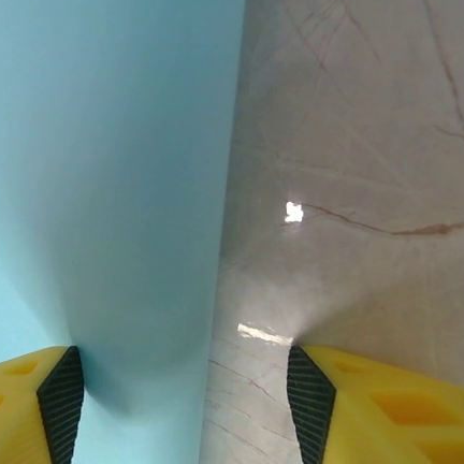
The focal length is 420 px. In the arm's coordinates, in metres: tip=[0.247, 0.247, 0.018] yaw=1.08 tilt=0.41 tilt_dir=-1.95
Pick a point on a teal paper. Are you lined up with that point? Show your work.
Teal paper: at (62, 80)
Where the gripper would land: (201, 336)
Gap right in the picture: about -0.028 m
Gap up in the picture: about 0.059 m
Picture right, in the arm's axes = (cos(yaw), sin(yaw)) = (cos(1.08), sin(1.08)) = (0.471, 0.882)
Picture up, in the arm's axes = (-sin(yaw), cos(yaw)) = (-0.882, 0.471)
Move = gap right * picture right + gap up * picture up = -0.028 * (0.471, 0.882) + 0.059 * (-0.882, 0.471) = (-0.065, 0.003) m
Goal = tip + move = (0.247, 0.247) + (-0.065, 0.003) = (0.182, 0.250) m
Distance to move = sqrt((-0.065)^2 + 0.003^2) = 0.065 m
Lined up (within 0.02 m)? 0.065 >= 0.02, so no
